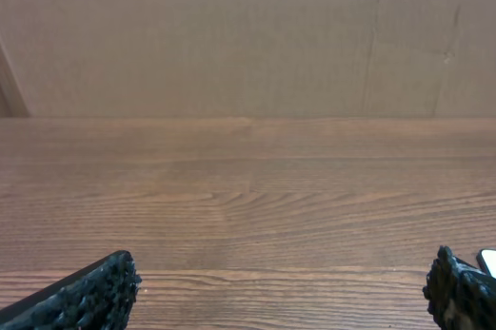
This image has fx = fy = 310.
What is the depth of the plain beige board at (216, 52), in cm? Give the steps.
Actual size ≈ 66.4 cm
Edge pixels: (6, 52), (368, 52)
Size in pixels = 368 - 6 = 362 px
Depth = focal length · actual size / size in pixels = 310 · 66.4 / 362 = 56.9 cm
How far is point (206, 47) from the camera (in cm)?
55.6
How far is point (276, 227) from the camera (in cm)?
34.9
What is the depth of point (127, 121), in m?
0.60
